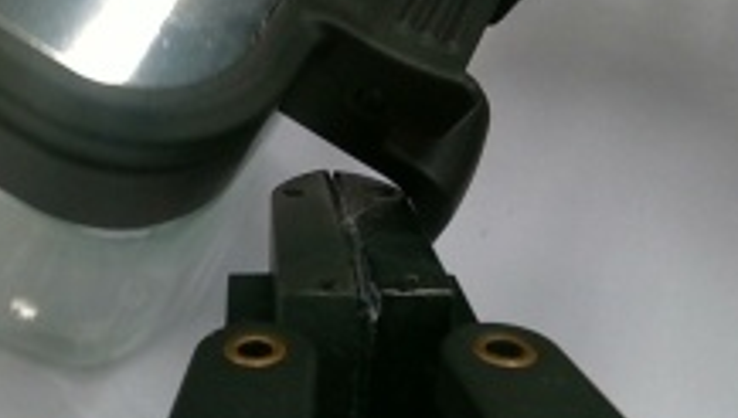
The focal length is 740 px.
At what distance from the camera does the point at (552, 222) appear?
A: 9.0 cm
B: 19.5 cm
B

Estimate the camera's range to the point at (147, 409).
A: 13.5 cm
B: 26.2 cm
A

Depth reading at the point at (246, 202)?
A: 47.7 cm
B: 16.2 cm
C: 23.3 cm
D: 33.3 cm
B

The point at (726, 406): more than 50 cm from the lens or not?
A: No
B: Yes
A

Estimate the distance that separates the point at (147, 409) and the point at (110, 198).
A: 3.4 cm
B: 5.0 cm
C: 2.3 cm
D: 7.4 cm
D

Given 20 cm, is the point at (110, 198) nearer the camera than that?
A: Yes
B: No
A

what depth is the point at (658, 11) at
A: 25.0 cm
B: 16.6 cm
C: 10.9 cm
D: 7.2 cm
A

Please tell me the depth of the point at (712, 147) as seen from the camera.
A: 42.9 cm
B: 23.2 cm
C: 147.5 cm
D: 79.6 cm
B

